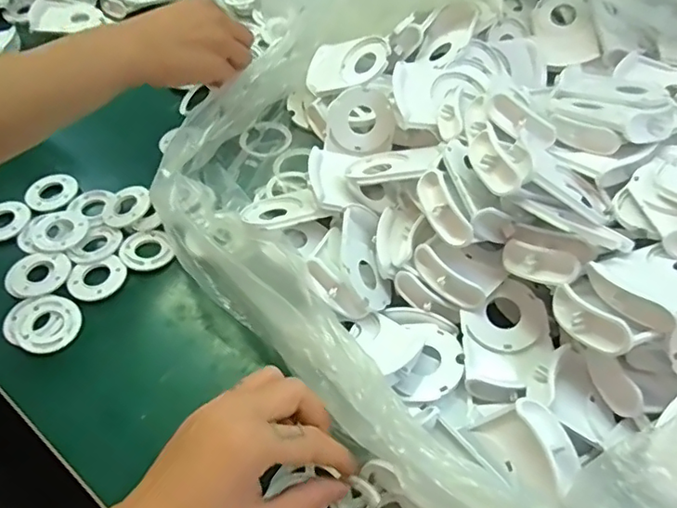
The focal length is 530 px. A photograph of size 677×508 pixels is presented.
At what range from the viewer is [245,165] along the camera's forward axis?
1.687ft

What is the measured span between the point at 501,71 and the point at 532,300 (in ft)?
0.772

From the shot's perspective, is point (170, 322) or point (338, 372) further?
point (170, 322)

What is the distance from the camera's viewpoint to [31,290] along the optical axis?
16.47 inches

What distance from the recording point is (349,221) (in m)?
0.398

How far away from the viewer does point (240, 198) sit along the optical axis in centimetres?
46.3

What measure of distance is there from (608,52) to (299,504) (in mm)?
459

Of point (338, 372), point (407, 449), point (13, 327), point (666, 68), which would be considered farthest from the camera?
point (666, 68)

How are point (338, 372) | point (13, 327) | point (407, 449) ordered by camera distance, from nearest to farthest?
point (407, 449) < point (338, 372) < point (13, 327)

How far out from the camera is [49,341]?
393 millimetres

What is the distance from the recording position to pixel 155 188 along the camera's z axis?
428 mm

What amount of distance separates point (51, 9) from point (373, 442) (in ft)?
2.269

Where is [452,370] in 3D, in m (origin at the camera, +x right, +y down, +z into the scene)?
(0.076, 0.077, 0.353)

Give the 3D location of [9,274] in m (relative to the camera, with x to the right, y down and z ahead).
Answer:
(-0.265, 0.016, 0.432)

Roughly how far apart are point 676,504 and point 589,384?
0.090 metres

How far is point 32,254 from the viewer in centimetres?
44.3

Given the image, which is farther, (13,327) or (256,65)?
(256,65)

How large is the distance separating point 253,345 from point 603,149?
287 millimetres

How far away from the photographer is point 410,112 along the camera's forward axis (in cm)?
41.7

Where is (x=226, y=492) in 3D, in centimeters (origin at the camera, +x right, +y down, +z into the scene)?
(-5.3, 11.2, 25.2)

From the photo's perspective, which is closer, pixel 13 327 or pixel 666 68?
pixel 13 327

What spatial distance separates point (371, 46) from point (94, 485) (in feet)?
1.357

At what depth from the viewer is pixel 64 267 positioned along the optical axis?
1.408ft
